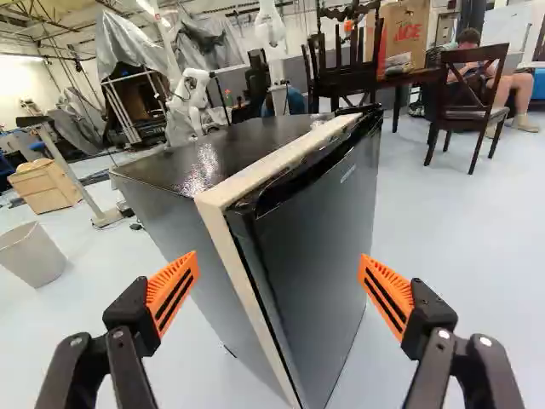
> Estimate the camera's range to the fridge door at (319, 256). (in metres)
It's roughly 0.337 metres from the lens.
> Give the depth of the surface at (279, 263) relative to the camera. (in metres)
Approximately 0.246 metres.
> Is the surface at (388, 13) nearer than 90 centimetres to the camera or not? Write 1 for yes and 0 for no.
0
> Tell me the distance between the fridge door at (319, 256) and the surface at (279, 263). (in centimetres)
About 11.3 centimetres, straight-line.
